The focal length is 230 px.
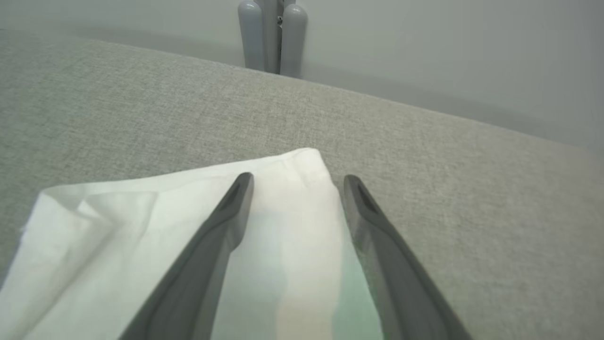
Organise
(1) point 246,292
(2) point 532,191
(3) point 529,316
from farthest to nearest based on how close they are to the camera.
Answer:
(2) point 532,191 > (3) point 529,316 > (1) point 246,292

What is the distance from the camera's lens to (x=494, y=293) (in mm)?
116

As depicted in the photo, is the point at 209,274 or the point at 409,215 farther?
the point at 409,215

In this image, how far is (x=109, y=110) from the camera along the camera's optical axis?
0.146 m

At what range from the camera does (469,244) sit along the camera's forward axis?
5.05 inches

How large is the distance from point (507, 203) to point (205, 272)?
0.182 m

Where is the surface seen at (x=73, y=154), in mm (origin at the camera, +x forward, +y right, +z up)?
(126, -127, 7)

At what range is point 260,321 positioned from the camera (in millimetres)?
90

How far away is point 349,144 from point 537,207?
0.134 m

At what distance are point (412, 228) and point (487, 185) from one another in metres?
0.070

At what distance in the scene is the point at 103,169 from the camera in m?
0.124

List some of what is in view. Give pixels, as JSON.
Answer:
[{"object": "grey post", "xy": [267, 35]}]

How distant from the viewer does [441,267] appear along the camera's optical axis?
119 millimetres

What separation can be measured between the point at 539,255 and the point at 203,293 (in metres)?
0.182

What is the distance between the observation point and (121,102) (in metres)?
0.150

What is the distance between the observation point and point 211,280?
6.5 centimetres

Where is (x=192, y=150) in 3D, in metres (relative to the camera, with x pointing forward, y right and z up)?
(0.139, -0.065, 0.010)

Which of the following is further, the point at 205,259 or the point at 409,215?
the point at 409,215
